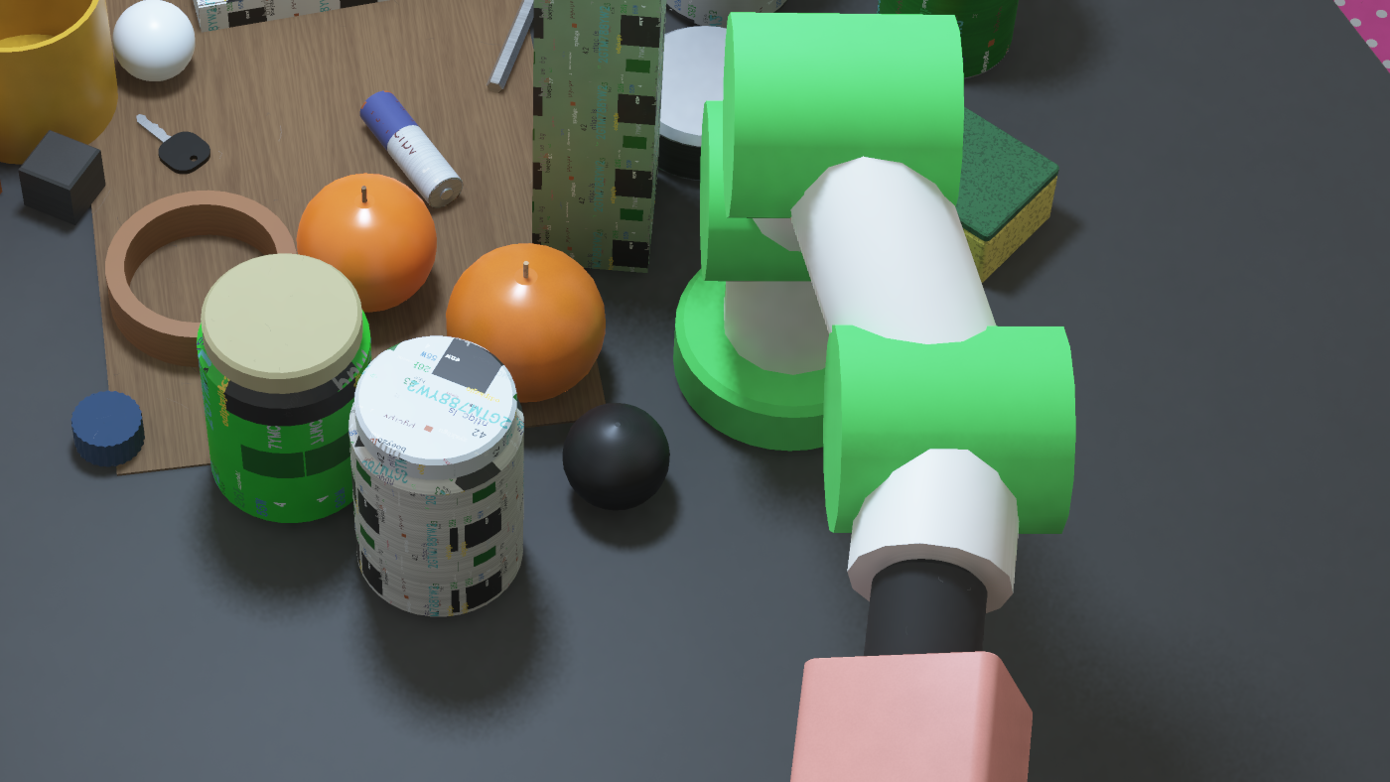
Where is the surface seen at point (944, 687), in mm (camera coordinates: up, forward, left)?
(-112, 1288, -94)

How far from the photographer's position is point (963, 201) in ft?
5.66

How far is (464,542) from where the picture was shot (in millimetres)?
1556

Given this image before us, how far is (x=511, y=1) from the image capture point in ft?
6.06

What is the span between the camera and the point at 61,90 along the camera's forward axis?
5.675 ft

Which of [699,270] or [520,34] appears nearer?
[699,270]

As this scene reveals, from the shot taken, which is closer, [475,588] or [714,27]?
[475,588]

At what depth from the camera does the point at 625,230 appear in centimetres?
171.1

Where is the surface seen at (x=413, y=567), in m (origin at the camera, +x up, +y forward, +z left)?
(-0.081, 1.570, 0.129)

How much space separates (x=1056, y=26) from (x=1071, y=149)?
89mm

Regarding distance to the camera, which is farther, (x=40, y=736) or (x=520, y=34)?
(x=520, y=34)

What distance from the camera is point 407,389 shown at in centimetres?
153.2

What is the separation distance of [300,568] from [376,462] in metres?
0.12

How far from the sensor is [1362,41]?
6.100 feet

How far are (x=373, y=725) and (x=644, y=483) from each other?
0.567ft

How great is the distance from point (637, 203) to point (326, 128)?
19.4cm

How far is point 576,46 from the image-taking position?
1.61 metres

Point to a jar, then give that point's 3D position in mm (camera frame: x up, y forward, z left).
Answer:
(282, 385), at (2, 1546, 187)
